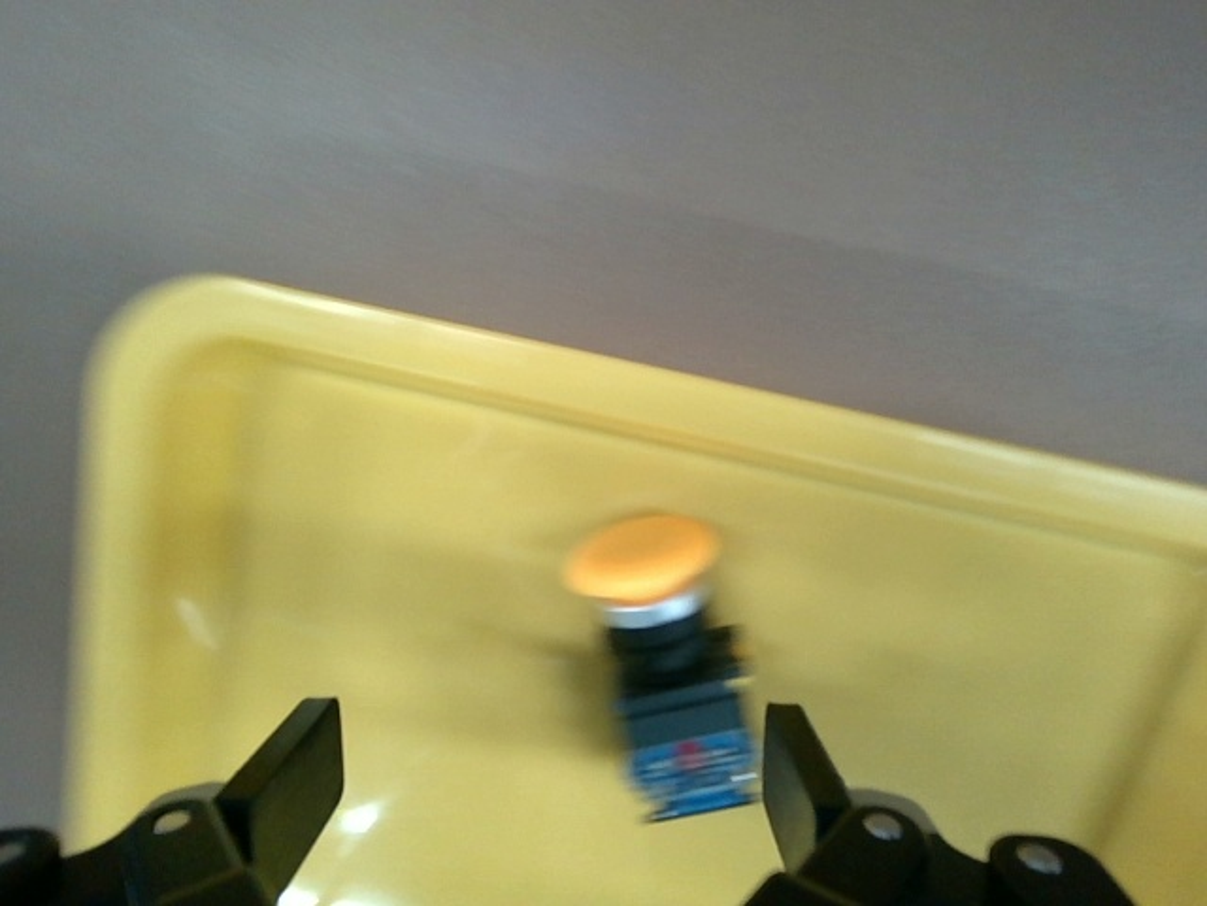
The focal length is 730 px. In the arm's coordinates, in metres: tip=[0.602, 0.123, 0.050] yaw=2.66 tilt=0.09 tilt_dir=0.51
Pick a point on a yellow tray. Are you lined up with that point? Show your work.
Yellow tray: pixel (342, 495)
Going straight down, the gripper lands at: (578, 624)
Offset right in the image ≈ -0.067 m
Offset up in the image ≈ 0.040 m
Image right, in the arm's axes = (cos(yaw), sin(yaw)) = (cos(2.66), sin(2.66)) = (-0.886, 0.463)
Image up, in the arm's axes = (-sin(yaw), cos(yaw)) = (-0.463, -0.886)
Move = offset right * image right + offset up * image up = -0.067 * (-0.886, 0.463) + 0.040 * (-0.463, -0.886) = (0.041, -0.066) m
Goal = tip + move = (0.602, 0.123) + (0.041, -0.066) = (0.643, 0.057) m
Length of the move = sqrt(0.041^2 + (-0.066)^2) = 0.078 m
Lined up (within 0.02 m)? 0.078 >= 0.02, so no
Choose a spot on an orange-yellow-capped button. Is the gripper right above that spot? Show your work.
Orange-yellow-capped button: pixel (638, 561)
Going straight down, the gripper lands at: (578, 624)
Offset right in the image ≈ 0.018 m
Offset up in the image ≈ 0.024 m
Image right, in the arm's axes = (cos(yaw), sin(yaw)) = (cos(2.66), sin(2.66)) = (-0.886, 0.463)
Image up, in the arm's axes = (-sin(yaw), cos(yaw)) = (-0.463, -0.886)
Move = offset right * image right + offset up * image up = 0.018 * (-0.886, 0.463) + 0.024 * (-0.463, -0.886) = (-0.027, -0.013) m
Goal = tip + move = (0.602, 0.123) + (-0.027, -0.013) = (0.575, 0.110) m
Length of the move = sqrt((-0.027)^2 + (-0.013)^2) = 0.030 m
Lined up (within 0.02 m)? 0.030 >= 0.02, so no
